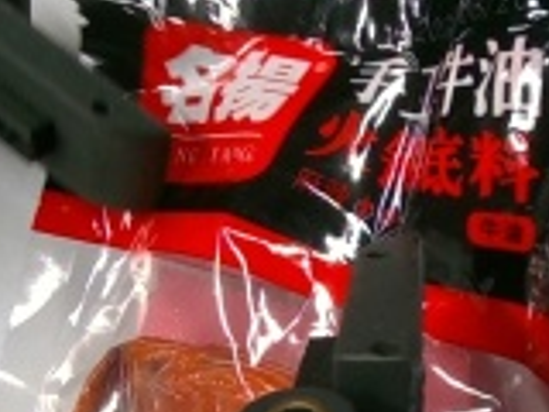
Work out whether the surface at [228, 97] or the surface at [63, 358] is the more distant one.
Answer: surface at [63, 358]
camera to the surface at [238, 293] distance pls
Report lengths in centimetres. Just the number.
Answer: 13.1
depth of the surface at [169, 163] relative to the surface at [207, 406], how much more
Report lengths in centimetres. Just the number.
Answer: 4.7
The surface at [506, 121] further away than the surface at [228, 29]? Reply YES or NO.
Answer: NO
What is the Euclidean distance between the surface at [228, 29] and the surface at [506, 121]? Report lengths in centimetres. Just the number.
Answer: 6.9
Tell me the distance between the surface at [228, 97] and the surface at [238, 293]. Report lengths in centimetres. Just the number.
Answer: 3.7
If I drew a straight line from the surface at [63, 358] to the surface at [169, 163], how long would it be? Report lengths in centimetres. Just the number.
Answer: 6.1
